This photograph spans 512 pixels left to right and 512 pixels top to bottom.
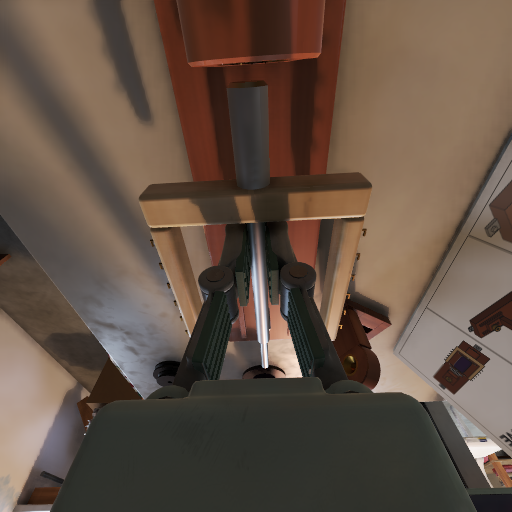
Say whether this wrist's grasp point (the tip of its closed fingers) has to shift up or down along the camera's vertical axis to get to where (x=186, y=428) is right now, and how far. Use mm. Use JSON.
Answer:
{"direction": "down", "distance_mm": 36}

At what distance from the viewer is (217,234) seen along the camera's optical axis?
0.211 m

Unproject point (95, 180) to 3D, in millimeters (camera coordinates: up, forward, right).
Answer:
(63, 204, -134)

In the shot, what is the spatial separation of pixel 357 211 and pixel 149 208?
100 mm

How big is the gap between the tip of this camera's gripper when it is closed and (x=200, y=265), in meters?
0.139

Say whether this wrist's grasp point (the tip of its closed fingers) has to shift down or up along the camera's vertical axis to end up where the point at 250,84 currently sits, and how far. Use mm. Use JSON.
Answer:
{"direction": "up", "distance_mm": 60}

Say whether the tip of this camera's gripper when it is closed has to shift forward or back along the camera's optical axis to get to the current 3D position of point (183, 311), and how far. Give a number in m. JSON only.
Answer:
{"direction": "forward", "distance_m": 0.026}

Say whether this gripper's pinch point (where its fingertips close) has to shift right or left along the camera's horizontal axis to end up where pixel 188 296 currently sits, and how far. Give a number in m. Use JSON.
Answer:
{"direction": "left", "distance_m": 0.044}

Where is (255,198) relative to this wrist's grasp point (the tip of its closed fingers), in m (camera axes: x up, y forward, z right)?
(0.024, -0.023, -0.001)

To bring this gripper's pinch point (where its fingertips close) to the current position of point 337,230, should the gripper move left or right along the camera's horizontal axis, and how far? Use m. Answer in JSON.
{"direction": "right", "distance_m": 0.043}

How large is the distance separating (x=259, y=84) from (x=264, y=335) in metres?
0.157

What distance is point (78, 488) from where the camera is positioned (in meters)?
0.042

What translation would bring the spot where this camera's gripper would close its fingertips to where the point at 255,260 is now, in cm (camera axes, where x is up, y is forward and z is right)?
(-0.5, 0.5, -0.1)

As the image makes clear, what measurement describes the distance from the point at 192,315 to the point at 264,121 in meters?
0.125

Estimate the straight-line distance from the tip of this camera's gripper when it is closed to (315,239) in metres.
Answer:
0.095

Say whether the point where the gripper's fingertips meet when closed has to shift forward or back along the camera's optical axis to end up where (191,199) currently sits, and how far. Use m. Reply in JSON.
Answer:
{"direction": "back", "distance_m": 0.022}

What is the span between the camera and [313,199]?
4.49 inches

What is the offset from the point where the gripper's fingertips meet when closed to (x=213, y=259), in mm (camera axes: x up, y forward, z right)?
(-6, 92, -40)

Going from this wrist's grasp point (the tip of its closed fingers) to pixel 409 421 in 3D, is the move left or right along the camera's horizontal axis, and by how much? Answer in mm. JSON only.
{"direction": "right", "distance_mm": 29}

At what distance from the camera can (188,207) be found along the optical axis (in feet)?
0.382
